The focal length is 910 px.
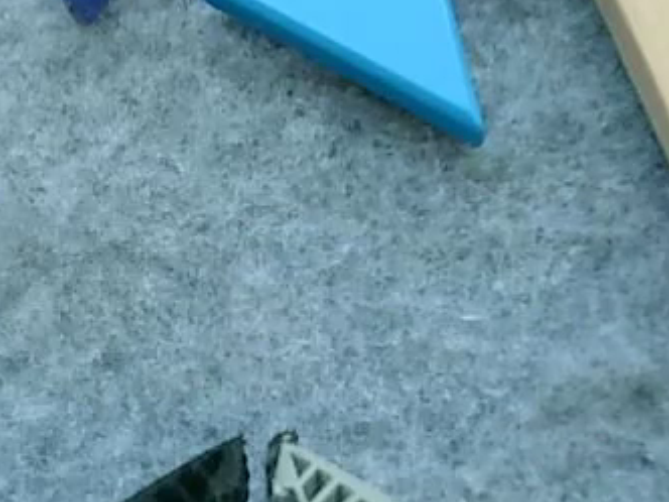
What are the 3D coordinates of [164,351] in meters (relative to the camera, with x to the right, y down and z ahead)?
(-0.025, 0.014, 0.130)

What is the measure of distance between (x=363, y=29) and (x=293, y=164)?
21mm

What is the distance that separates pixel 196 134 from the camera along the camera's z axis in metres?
0.134

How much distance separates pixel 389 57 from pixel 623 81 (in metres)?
0.033

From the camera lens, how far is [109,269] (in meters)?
0.132

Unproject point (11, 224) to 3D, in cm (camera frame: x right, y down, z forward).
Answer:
(-4.8, -0.4, 13.5)

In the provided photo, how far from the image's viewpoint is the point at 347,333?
0.419 ft

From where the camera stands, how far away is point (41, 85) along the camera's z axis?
13.7 centimetres

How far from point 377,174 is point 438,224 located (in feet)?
0.037

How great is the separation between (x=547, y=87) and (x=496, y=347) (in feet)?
0.120

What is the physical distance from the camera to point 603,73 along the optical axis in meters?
0.130

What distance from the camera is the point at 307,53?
0.128 meters

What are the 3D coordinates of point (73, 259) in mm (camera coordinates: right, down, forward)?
(-39, 1, 133)

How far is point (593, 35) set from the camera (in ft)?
0.430

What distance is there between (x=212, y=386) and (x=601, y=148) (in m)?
0.063

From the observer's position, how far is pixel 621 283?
126 mm

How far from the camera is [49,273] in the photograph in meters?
0.133
